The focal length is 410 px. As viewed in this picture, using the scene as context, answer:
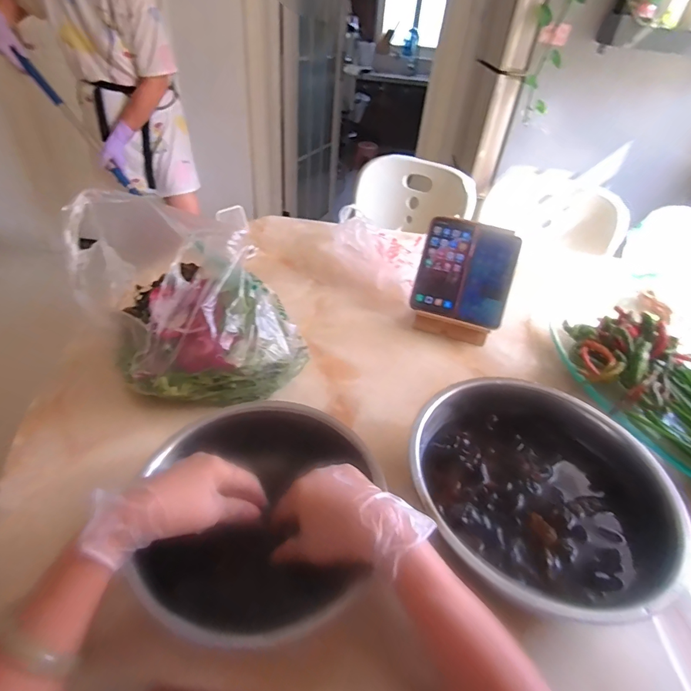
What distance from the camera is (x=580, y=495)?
17.19 inches

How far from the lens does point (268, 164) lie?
6.866ft

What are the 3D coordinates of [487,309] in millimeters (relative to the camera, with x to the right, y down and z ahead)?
(239, -60, 683)

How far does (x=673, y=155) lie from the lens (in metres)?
1.249

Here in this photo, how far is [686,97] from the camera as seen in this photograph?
1140mm

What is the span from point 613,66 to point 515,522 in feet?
4.202

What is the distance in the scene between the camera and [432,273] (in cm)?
70.0

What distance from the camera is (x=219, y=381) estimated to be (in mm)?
517

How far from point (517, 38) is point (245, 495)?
1343mm

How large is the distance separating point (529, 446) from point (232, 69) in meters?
2.026

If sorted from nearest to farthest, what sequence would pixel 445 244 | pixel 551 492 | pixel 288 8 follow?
pixel 551 492 → pixel 445 244 → pixel 288 8

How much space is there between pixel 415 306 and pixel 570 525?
15.79 inches

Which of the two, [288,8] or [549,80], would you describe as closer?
[549,80]

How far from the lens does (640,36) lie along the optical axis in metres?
1.013

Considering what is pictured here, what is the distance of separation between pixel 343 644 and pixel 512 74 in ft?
4.553

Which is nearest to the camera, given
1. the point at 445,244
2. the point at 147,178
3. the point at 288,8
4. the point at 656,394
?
the point at 656,394

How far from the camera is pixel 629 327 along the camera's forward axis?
62.9 cm

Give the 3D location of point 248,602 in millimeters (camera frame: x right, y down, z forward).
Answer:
(-84, 221, 351)

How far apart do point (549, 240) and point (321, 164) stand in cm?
184.5

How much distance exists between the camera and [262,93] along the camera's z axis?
1913 mm

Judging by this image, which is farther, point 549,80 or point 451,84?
point 451,84

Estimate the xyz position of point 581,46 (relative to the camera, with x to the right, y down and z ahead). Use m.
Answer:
(0.637, -0.807, 1.102)

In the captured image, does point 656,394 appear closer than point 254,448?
No
